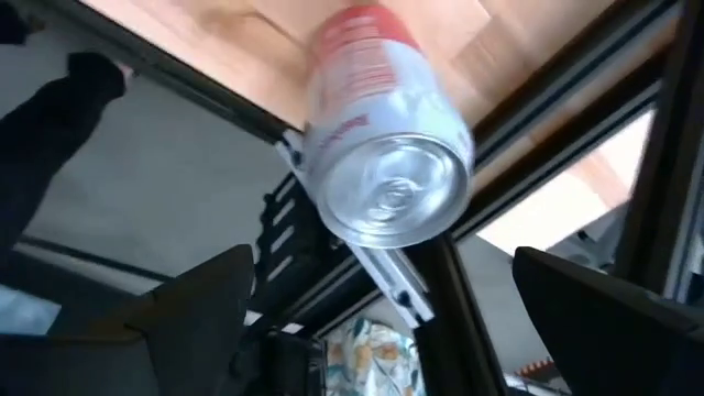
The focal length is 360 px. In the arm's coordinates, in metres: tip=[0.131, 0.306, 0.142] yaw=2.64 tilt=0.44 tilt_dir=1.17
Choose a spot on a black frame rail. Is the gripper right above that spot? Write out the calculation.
Black frame rail: pixel (449, 295)
Spot straight below the gripper: (385, 196)
Gap right in the picture ≈ 0.047 m
Gap up in the picture ≈ -0.109 m
Picture right, in the arm's axes = (cos(yaw), sin(yaw)) = (cos(2.64), sin(2.64)) = (-0.877, 0.481)
Picture up, in the arm's axes = (-sin(yaw), cos(yaw)) = (-0.481, -0.877)
Move = gap right × picture right + gap up × picture up = 0.047 × (-0.877, 0.481) + (-0.109) × (-0.481, -0.877) = (0.011, 0.118) m
New position = tip + move = (0.131, 0.306) + (0.011, 0.118) = (0.142, 0.424) m
Length of the move = √(0.011² + 0.118²) = 0.119 m
Lined up (within 0.02 m)? 0.119 ≥ 0.02, so no
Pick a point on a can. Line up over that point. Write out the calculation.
Can: pixel (384, 154)
Spot straight below the gripper: (385, 196)
Gap right in the picture ≈ -0.001 m
Gap up in the picture ≈ 0.017 m
Picture right, in the arm's axes = (cos(yaw), sin(yaw)) = (cos(2.64), sin(2.64)) = (-0.877, 0.481)
Picture up, in the arm's axes = (-sin(yaw), cos(yaw)) = (-0.481, -0.877)
Move = gap right × picture right + gap up × picture up = -0.001 × (-0.877, 0.481) + 0.017 × (-0.481, -0.877) = (-0.007, -0.015) m
New position = tip + move = (0.131, 0.306) + (-0.007, -0.015) = (0.124, 0.291) m
Length of the move = √((-0.007)² + (-0.015)²) = 0.017 m
Lined up before moving (within 0.02 m)? 0.017 < 0.02, so yes
